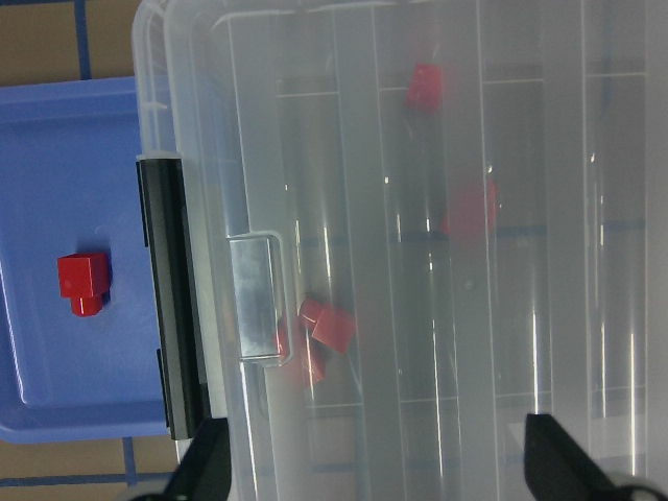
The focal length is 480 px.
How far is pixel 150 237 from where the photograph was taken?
0.928 ft

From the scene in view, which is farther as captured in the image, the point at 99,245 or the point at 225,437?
the point at 99,245

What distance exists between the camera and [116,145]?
454 millimetres

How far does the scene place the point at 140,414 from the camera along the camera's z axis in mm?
477

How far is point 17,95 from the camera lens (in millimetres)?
427

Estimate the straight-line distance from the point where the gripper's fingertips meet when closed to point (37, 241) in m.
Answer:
0.435

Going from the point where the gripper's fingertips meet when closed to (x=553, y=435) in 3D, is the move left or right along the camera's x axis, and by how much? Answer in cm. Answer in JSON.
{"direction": "right", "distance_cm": 4.6}

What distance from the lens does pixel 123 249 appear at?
0.468 m

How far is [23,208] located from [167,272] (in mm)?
274

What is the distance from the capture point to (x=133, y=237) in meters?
0.466

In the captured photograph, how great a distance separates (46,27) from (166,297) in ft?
1.075

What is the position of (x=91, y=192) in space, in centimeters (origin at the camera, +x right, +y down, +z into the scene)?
(-23.4, -5.7, 46.0)

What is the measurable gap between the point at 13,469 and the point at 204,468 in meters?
0.516

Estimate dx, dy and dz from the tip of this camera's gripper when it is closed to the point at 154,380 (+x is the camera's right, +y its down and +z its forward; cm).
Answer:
(-19.4, 7.1, 32.4)

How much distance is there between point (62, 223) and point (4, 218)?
55 millimetres

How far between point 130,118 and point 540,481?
0.444m

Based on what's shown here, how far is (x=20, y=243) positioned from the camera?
0.466 m

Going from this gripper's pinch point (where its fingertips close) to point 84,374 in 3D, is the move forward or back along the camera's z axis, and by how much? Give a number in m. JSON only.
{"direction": "forward", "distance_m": 0.323}

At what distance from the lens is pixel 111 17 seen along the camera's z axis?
44.2cm

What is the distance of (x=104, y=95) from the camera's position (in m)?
0.425

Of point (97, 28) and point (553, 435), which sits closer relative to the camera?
point (553, 435)

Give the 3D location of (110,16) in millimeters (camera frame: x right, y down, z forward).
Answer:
(-208, -216, 442)

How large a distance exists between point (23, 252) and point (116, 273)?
9.2 centimetres

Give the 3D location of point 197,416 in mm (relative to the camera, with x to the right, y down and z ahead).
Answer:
(-86, 102, 301)

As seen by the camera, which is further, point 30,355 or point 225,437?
point 30,355
